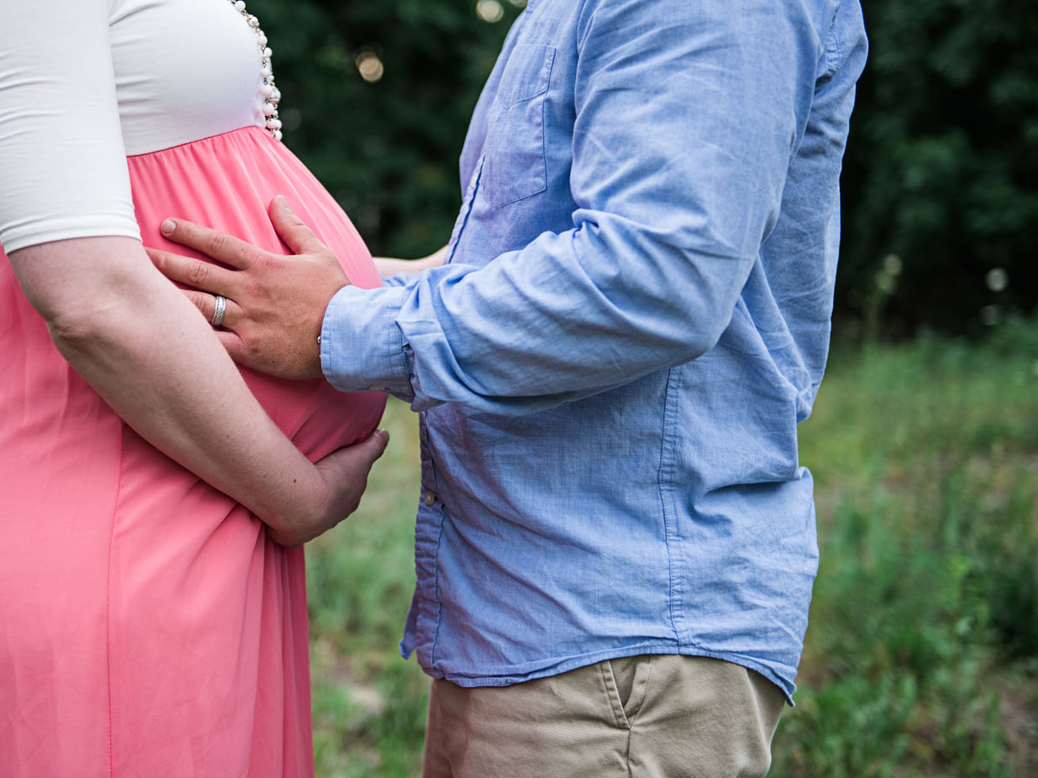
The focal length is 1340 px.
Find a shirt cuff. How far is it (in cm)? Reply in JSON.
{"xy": [366, 342], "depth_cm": 109.6}
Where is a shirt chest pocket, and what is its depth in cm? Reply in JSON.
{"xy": [519, 127], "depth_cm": 114.1}
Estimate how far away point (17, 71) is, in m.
0.98
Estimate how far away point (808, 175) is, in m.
1.12
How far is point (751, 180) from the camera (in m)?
1.00
